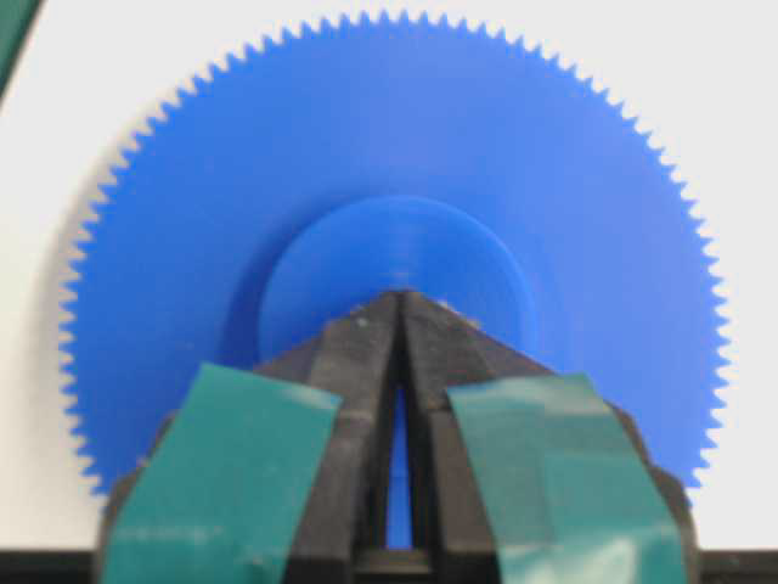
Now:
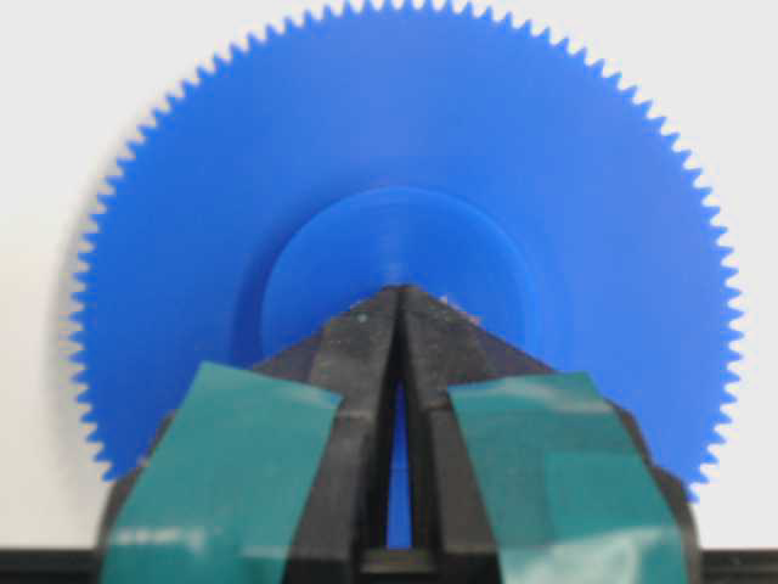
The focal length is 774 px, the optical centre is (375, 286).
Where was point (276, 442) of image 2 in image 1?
moved
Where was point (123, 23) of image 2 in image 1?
out of view
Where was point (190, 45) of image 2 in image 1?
out of view
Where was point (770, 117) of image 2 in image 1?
out of view
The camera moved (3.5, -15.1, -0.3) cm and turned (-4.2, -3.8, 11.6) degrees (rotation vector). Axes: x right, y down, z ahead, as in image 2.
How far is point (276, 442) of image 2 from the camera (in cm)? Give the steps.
Same point in image 1: it moved, so can't triangulate
Depth by eye: about 7.5 cm
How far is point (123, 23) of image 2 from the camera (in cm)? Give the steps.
Same point in image 1: out of view, so can't triangulate
Depth by eye: about 14.4 cm
